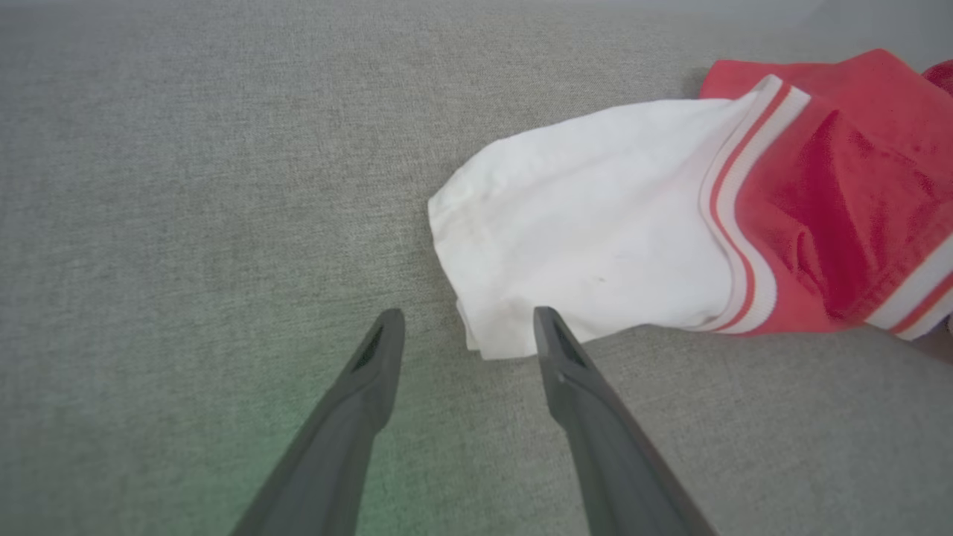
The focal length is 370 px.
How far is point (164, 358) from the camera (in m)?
0.111
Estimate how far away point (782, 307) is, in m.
0.123
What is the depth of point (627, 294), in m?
0.117
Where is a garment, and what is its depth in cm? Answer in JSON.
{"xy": [735, 211], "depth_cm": 13.9}
